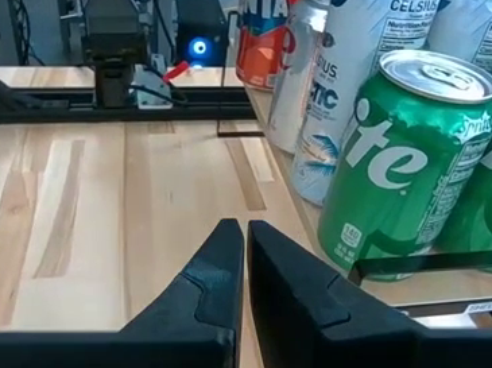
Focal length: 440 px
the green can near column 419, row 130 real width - 6 centimetres.
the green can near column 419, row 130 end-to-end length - 11 centimetres.
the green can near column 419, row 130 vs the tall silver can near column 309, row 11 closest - The green can.
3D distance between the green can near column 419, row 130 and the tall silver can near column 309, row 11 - 14 centimetres.
